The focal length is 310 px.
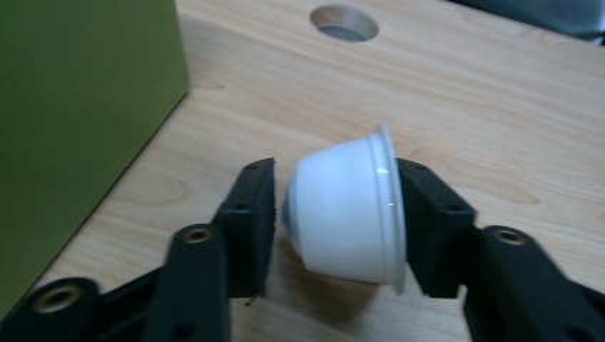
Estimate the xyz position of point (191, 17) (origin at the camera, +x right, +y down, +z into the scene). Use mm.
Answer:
(-71, -99, 199)

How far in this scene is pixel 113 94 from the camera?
106 mm

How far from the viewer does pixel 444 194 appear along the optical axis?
75 mm

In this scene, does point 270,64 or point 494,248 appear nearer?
point 494,248

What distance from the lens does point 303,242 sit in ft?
0.26

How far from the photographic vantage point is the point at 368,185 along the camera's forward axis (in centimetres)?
7.8

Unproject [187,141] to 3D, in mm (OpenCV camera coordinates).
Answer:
(-51, -13, 139)

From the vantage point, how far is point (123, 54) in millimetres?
105

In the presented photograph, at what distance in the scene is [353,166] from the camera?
81mm

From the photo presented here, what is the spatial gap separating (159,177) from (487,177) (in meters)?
0.15

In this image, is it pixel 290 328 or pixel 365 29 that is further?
pixel 365 29

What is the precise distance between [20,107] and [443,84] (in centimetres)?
19.8

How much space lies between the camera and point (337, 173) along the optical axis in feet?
0.27

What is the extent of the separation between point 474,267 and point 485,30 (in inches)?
9.64

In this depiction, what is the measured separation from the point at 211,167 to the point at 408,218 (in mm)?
84

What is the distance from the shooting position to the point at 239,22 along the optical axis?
203 millimetres

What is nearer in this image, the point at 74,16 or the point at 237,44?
the point at 74,16

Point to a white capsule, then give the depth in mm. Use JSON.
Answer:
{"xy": [346, 214], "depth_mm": 77}
